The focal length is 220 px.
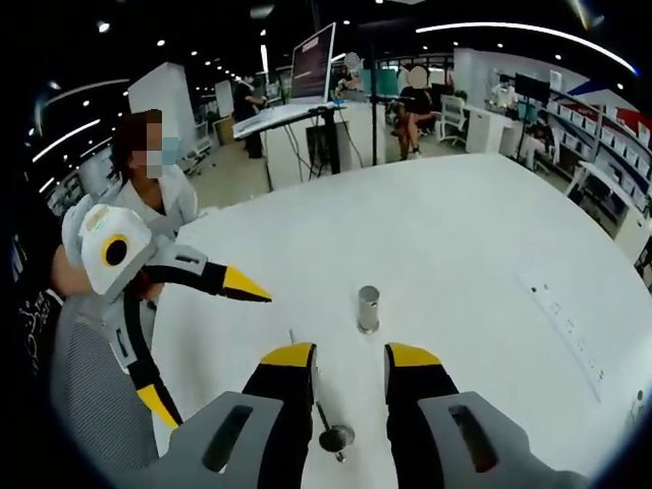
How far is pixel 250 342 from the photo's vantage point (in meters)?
0.227

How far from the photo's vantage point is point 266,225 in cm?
39.6

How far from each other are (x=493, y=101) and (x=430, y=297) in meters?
5.173

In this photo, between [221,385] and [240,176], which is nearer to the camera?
[221,385]

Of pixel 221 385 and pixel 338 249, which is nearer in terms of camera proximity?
pixel 221 385

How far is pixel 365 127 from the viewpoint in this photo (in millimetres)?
1782

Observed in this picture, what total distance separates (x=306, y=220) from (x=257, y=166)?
2.843 metres

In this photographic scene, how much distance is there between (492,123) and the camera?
7.175 feet

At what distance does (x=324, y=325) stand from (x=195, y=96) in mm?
5182

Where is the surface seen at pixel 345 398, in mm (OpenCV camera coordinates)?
(6, 147, 175)

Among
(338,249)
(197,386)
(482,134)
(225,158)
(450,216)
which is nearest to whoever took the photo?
(197,386)

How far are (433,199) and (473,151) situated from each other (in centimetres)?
330.4

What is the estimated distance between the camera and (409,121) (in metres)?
1.778

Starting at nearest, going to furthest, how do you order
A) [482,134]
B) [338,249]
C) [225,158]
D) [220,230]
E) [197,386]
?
[197,386]
[338,249]
[220,230]
[482,134]
[225,158]

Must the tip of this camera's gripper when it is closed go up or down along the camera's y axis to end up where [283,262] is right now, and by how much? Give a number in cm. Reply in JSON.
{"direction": "up", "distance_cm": 4.2}

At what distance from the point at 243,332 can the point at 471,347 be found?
27.2cm

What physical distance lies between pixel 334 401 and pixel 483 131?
141.44 inches

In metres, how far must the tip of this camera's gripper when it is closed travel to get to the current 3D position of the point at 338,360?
0.099

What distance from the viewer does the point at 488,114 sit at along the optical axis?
82.75 inches

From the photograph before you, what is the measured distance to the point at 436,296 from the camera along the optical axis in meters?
0.252

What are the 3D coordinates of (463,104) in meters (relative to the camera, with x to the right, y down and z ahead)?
(2.040, -2.392, 2.529)

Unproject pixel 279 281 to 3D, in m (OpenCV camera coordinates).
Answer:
(-0.084, 0.046, 0.294)

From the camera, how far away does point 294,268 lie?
0.310 m

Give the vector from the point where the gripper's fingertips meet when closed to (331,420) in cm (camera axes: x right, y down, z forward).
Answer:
(-1.2, 10.2, 3.4)

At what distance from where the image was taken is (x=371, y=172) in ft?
1.726

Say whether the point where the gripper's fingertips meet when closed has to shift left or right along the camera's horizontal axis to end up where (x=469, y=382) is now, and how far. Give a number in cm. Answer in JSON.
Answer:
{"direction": "right", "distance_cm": 13.3}

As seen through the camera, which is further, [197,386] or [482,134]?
[482,134]
